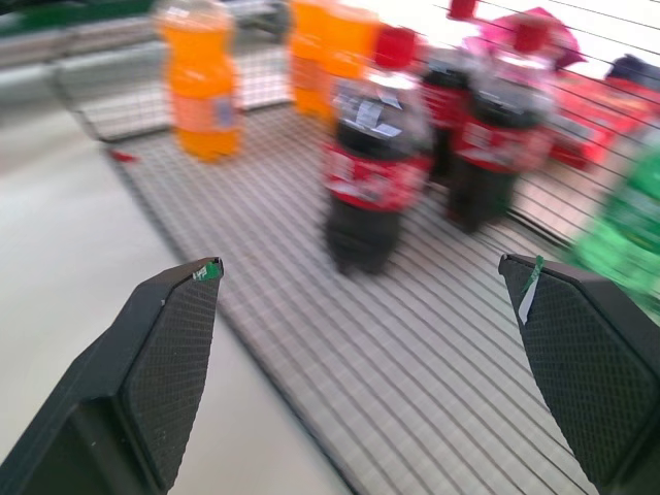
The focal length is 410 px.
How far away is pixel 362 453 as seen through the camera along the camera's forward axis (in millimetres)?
213

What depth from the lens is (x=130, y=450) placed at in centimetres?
6.0

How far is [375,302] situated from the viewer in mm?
290

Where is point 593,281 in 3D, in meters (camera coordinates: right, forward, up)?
(0.048, 0.073, -0.006)

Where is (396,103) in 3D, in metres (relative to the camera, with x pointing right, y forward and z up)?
(0.039, 0.226, 0.080)

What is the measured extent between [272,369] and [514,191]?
223 mm

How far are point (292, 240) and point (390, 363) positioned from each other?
5.04 inches

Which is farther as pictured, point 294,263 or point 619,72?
point 619,72

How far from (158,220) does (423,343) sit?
229 millimetres

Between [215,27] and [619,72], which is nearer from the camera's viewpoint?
[215,27]

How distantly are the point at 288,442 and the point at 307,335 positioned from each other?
0.07m

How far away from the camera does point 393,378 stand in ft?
0.81

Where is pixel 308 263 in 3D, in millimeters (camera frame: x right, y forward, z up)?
(-13, 313, -12)

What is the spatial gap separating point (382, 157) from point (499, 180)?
0.12 m

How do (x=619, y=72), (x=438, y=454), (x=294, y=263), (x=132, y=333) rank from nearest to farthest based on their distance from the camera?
(x=132, y=333)
(x=438, y=454)
(x=294, y=263)
(x=619, y=72)

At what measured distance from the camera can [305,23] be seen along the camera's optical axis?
1.318ft

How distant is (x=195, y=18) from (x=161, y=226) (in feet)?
0.54

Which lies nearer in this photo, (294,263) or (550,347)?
(550,347)

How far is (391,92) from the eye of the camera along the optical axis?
224mm

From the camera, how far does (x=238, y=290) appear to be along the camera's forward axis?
0.29 m

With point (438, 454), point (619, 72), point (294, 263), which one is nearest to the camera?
point (438, 454)

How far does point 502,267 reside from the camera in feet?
0.33

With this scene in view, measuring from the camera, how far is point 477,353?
26.6cm
